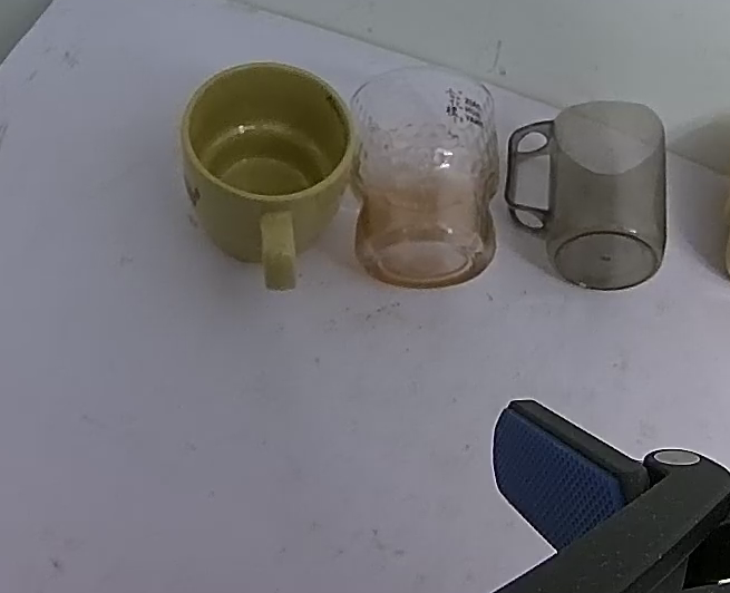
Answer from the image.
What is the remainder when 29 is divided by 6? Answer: The remainder is 5, since 6 times 4 is 24.
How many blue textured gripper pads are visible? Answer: Just one.
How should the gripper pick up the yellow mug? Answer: Grip it gently by its handle or rim, keeping it upright and clear of the cup beside it.
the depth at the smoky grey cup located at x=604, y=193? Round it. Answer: approx. 44 centimeters
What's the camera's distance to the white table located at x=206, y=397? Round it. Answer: approx. 42 centimeters
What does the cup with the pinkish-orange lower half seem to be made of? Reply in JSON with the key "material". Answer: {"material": "clear glass or plastic"}
